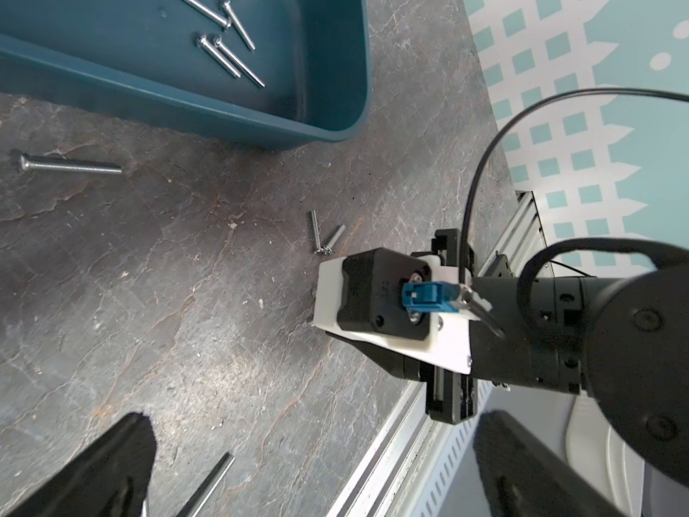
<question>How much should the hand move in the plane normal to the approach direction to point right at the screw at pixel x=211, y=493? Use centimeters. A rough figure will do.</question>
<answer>Left: 6 cm, down: 12 cm</answer>
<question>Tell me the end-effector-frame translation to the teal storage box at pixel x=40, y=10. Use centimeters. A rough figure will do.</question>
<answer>Left: 13 cm, up: 11 cm, forward: 14 cm</answer>
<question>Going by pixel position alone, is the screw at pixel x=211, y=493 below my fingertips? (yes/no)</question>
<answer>Yes</answer>
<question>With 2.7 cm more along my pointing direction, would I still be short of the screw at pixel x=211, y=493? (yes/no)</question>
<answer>Yes</answer>
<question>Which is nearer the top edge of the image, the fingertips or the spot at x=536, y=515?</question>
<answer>The fingertips</answer>
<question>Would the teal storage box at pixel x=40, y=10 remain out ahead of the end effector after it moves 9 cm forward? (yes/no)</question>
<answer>Yes</answer>
